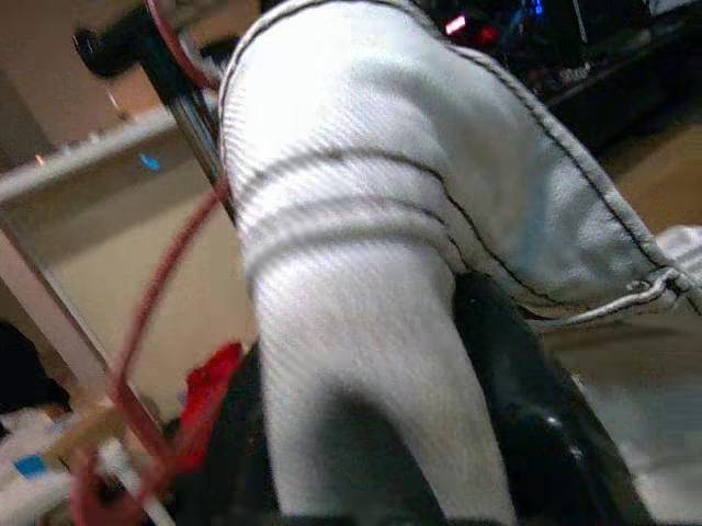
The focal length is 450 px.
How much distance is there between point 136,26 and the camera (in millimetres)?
261

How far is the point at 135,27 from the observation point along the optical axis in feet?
0.855

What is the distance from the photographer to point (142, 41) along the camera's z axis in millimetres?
265
